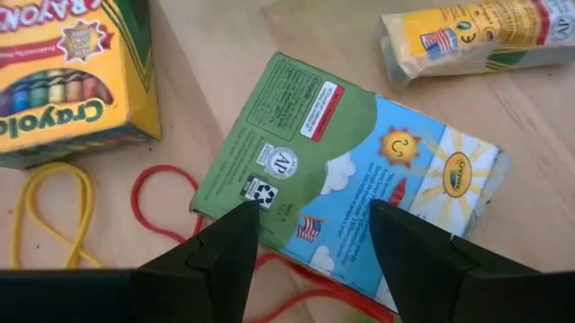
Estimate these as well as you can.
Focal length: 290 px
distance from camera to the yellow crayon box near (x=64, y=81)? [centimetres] About 12.6 centimetres.
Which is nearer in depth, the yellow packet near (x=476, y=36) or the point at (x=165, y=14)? The yellow packet near (x=476, y=36).
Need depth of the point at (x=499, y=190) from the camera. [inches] About 5.2 inches.
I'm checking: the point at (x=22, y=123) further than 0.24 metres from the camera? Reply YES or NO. NO.
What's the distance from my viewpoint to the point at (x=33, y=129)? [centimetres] About 12.2 centimetres.
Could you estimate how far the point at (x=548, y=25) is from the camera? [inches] About 4.8 inches.
